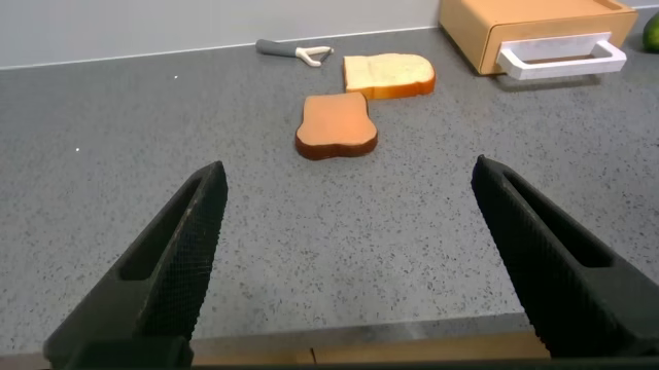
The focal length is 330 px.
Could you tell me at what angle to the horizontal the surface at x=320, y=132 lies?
About 1 degree
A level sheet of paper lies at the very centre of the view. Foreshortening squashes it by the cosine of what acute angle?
About 44 degrees
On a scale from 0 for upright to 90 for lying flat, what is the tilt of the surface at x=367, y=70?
About 90 degrees
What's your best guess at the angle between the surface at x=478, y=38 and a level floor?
About 89 degrees
